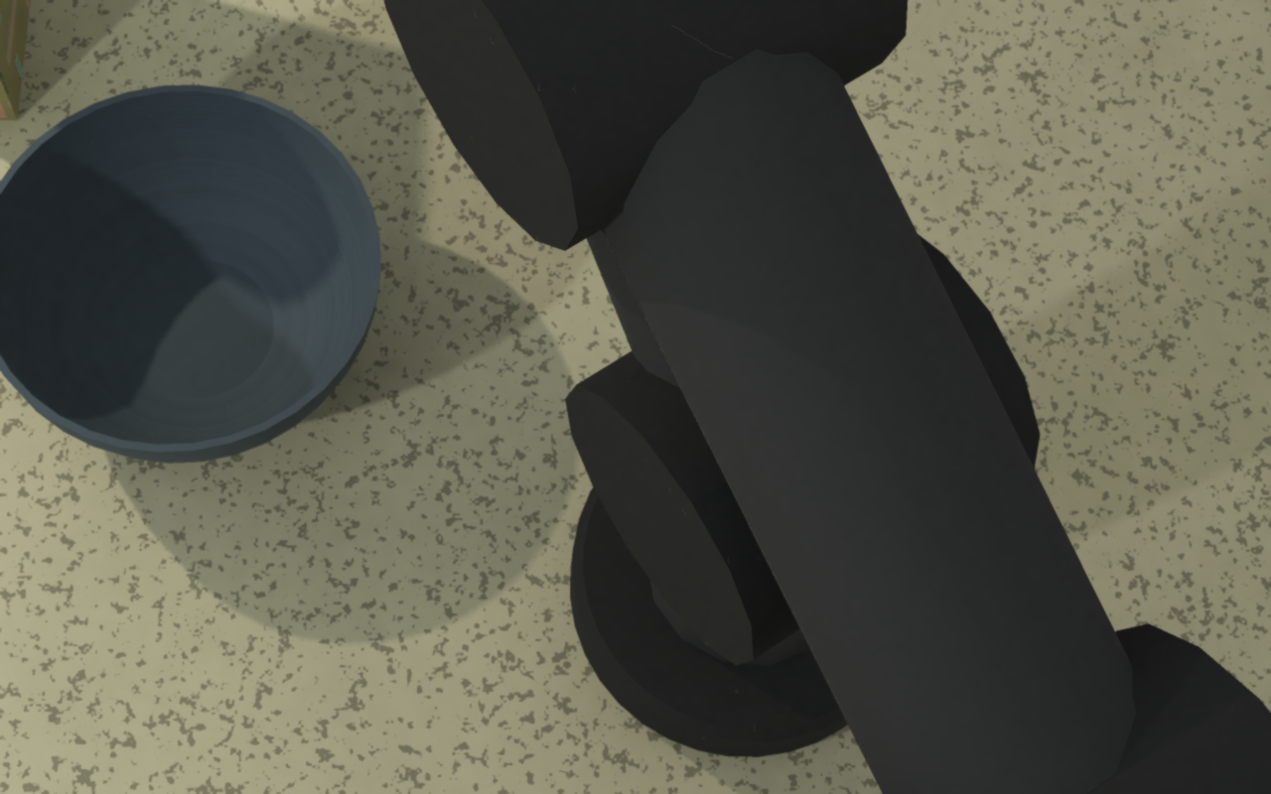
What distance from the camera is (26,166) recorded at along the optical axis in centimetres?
84.3

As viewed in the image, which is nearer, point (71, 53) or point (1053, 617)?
point (1053, 617)

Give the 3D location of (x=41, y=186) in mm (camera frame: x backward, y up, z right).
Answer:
(-857, 84, -237)

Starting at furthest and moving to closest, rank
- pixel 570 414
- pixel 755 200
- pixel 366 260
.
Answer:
pixel 366 260 > pixel 570 414 > pixel 755 200

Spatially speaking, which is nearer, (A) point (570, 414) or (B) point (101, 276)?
(A) point (570, 414)

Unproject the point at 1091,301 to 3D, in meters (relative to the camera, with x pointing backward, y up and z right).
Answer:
(-0.923, 0.041, 0.196)

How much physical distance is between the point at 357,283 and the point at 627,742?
0.696 feet

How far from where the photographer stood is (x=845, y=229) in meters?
0.582

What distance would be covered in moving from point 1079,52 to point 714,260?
44.3cm

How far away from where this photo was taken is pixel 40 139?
2.768 feet

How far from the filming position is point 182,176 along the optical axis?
890 mm

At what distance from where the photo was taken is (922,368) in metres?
0.584

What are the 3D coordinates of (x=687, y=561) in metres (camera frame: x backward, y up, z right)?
(-0.677, -0.052, 0.016)

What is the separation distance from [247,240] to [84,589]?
16.0 cm

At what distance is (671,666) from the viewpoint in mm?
816

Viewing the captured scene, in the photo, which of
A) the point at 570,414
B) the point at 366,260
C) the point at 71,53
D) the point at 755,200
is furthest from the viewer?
the point at 71,53

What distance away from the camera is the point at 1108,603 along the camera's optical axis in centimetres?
87.3

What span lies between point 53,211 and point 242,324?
0.288 feet

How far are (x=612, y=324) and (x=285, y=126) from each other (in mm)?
158

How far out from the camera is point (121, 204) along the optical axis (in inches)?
34.94

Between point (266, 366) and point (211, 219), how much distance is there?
6.9 centimetres

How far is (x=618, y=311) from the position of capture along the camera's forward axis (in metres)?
0.664
